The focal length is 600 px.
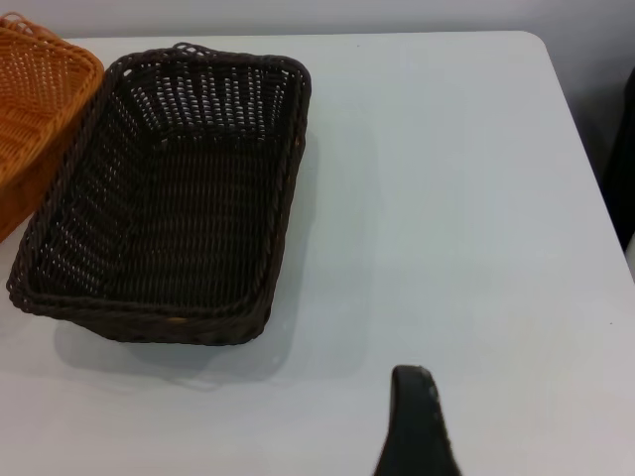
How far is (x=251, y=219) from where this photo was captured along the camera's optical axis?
2.047ft

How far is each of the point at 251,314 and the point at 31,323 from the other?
0.229 meters

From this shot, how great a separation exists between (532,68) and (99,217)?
519mm

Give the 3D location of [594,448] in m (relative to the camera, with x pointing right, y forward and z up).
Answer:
(0.218, 0.471, -0.159)

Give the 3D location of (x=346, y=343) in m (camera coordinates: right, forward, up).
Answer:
(0.030, 0.522, -0.087)

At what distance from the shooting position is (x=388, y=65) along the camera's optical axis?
2.381 feet

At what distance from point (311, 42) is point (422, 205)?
28.6 cm

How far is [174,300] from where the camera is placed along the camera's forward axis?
569mm

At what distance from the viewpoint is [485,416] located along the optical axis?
1.589 feet

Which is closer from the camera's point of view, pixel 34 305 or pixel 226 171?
pixel 34 305

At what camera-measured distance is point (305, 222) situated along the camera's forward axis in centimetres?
59.5

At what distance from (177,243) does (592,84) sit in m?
0.667

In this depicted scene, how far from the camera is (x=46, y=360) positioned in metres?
0.524

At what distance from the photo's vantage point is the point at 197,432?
0.483 meters

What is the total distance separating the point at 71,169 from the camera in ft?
1.836

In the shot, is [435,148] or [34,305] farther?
[435,148]

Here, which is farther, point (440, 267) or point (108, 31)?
point (108, 31)

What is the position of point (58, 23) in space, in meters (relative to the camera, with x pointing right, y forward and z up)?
(-0.335, 0.803, 0.290)

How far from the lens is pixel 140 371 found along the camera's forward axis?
51.2cm

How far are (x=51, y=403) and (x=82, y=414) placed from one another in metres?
0.029

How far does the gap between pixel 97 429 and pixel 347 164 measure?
0.347m
